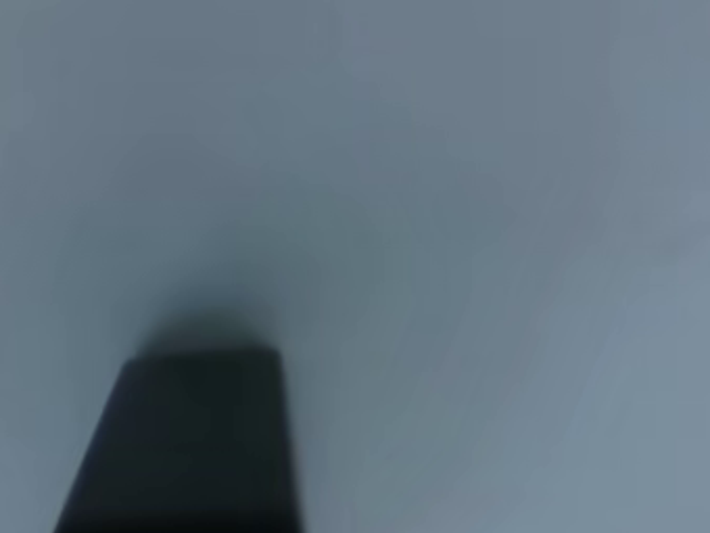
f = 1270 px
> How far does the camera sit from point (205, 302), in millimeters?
Approximately 257 millimeters.
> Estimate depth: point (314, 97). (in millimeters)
Approximately 251 millimeters.
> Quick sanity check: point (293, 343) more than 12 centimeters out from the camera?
Yep.
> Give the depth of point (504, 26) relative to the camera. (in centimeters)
Approximately 25.2 centimeters.
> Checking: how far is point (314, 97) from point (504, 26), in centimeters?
Approximately 3.9 centimeters.
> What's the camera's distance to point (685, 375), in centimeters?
Approximately 26.8 centimeters.
